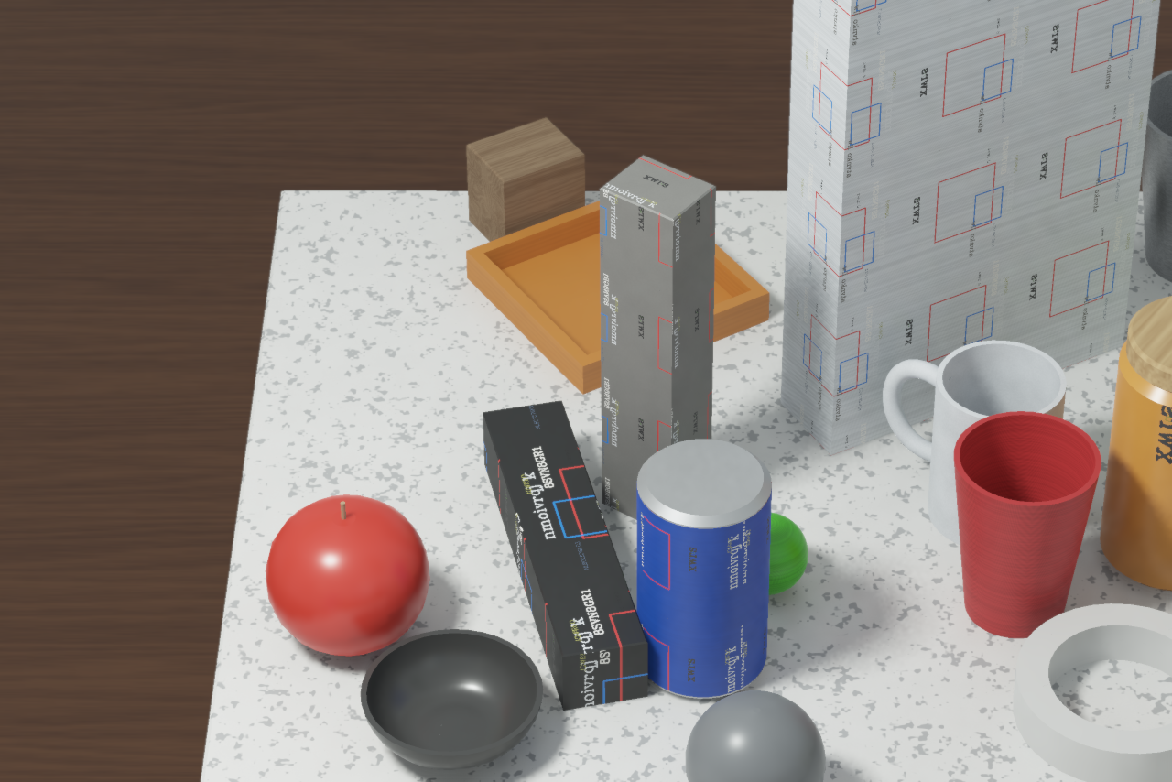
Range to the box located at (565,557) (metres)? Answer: 1.84 meters
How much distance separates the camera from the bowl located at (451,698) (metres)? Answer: 1.81 meters
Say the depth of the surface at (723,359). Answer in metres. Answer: 2.03 meters
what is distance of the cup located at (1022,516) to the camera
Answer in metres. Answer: 1.78 meters
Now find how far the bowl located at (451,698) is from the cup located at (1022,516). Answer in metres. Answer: 0.30 meters
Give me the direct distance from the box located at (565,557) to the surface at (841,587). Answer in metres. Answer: 0.15 meters
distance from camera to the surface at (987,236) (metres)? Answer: 1.92 meters
